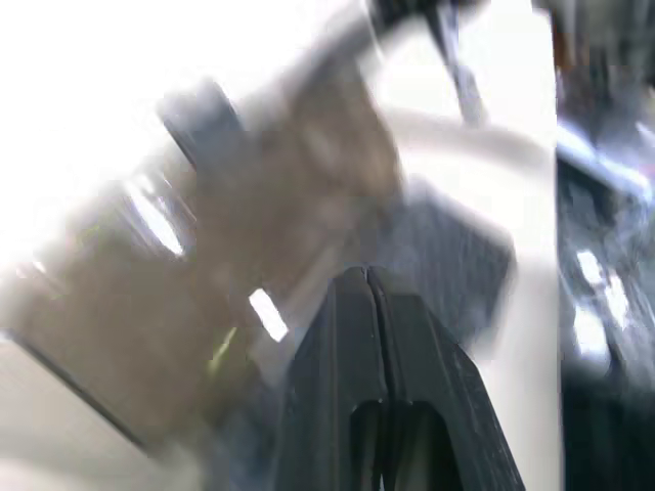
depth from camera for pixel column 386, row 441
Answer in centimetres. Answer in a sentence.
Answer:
Pixel column 386, row 441 appears at a camera distance of 5.8 cm.
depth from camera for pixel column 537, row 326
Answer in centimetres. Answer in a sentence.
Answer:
Pixel column 537, row 326 appears at a camera distance of 23.6 cm.
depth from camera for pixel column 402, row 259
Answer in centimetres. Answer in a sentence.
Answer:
Pixel column 402, row 259 appears at a camera distance of 22.4 cm.
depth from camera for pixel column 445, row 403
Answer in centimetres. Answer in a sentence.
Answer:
Pixel column 445, row 403 appears at a camera distance of 5.7 cm.
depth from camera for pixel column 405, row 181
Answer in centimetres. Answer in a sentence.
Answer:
Pixel column 405, row 181 appears at a camera distance of 26.9 cm.
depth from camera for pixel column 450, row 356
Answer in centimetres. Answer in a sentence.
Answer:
Pixel column 450, row 356 appears at a camera distance of 6.6 cm.
